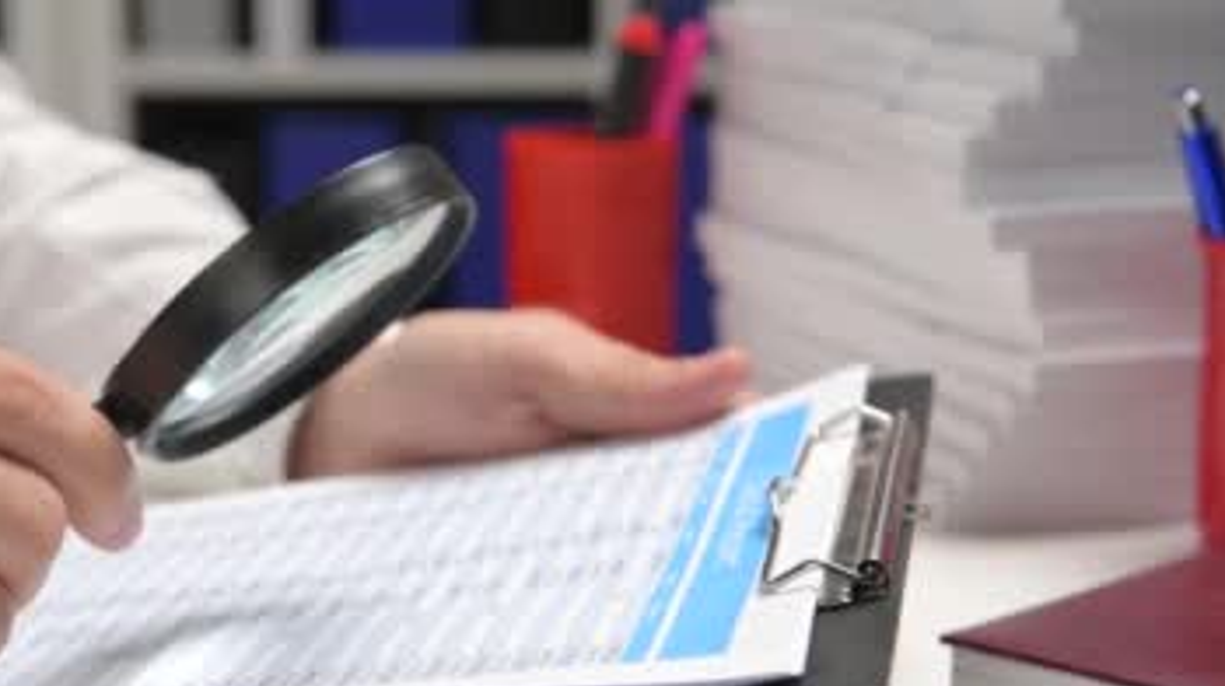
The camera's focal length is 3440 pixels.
[request] From where this photo was taken, how far away is the red book in metres? Return JSON.
[reply] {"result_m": 0.705}
[request] How far is the clipboard near 831,670 located from the magnifying glass near 292,306 in metres? Return JSON.
[reply] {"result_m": 0.148}
[request] For this image, determine the depth of the magnifying glass. Measure in metres. Return JSON.
[reply] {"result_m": 0.722}
